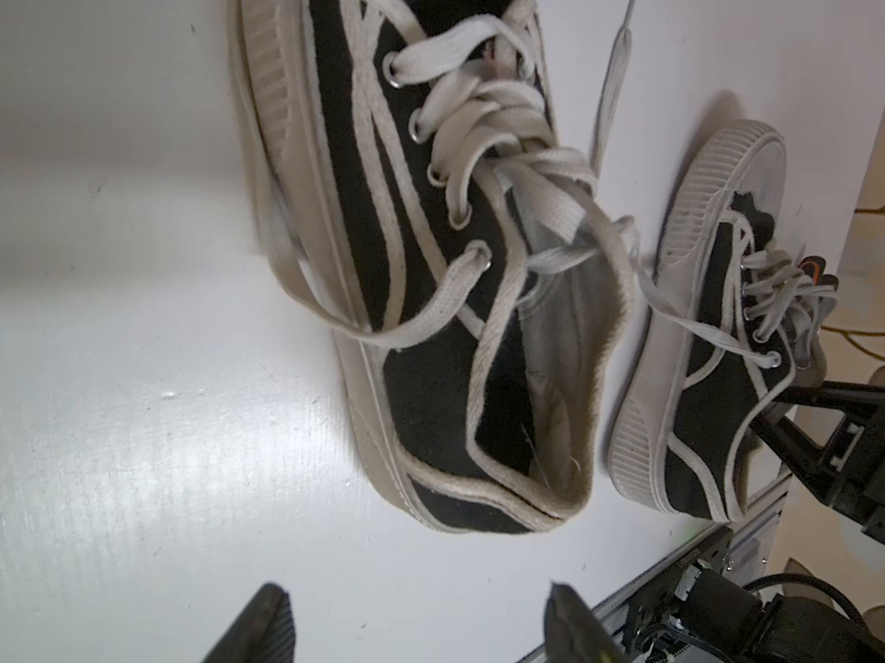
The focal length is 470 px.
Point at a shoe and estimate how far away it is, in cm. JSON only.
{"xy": [441, 225], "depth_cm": 13.7}
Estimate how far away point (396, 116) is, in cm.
13.0
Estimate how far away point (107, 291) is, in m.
0.141
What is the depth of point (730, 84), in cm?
30.7
